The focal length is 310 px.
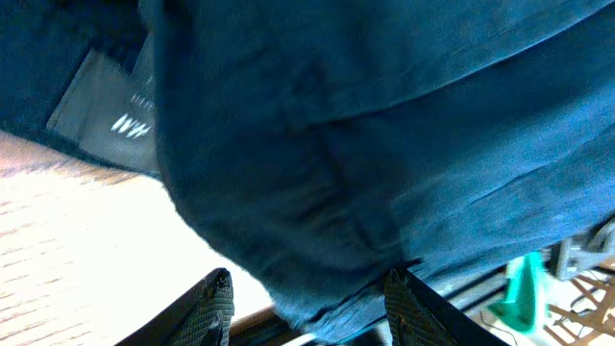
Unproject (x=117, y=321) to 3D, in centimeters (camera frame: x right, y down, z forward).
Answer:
(-8.8, 6.8, 14.2)

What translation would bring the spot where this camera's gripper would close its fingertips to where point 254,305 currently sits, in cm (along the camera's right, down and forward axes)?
(-2.9, 3.6, 7.1)

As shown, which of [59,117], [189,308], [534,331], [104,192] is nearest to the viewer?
[189,308]

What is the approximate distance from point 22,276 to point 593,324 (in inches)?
108.50

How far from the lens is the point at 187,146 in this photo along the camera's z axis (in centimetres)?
10.8

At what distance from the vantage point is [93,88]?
0.322ft

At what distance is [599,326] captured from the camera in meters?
1.905

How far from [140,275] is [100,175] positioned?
4.9 centimetres

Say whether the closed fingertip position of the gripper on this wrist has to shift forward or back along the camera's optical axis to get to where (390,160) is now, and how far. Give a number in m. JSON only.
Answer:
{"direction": "forward", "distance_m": 0.031}

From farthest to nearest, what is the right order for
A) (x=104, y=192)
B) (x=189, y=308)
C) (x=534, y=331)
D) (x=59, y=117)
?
1. (x=534, y=331)
2. (x=104, y=192)
3. (x=59, y=117)
4. (x=189, y=308)

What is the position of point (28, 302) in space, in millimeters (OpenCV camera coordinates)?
(-113, 52, 125)

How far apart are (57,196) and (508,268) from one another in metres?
0.248

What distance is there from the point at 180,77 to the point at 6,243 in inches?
3.57

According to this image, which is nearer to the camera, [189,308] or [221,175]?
[189,308]

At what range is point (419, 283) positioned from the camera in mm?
82

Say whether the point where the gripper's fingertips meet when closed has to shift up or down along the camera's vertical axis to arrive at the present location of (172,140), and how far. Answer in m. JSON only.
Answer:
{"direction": "up", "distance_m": 0.045}

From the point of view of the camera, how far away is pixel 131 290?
0.455 ft

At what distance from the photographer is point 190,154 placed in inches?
4.26

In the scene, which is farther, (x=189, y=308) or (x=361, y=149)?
(x=361, y=149)

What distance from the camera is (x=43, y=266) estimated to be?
4.79 inches

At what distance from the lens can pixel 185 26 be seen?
0.326ft

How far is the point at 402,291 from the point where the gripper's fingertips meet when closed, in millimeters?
30

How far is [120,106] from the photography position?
10.1cm

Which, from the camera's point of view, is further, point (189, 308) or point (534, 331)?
point (534, 331)

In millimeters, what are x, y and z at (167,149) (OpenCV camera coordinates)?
(-49, -8, 107)

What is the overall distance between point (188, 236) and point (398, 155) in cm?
9.8
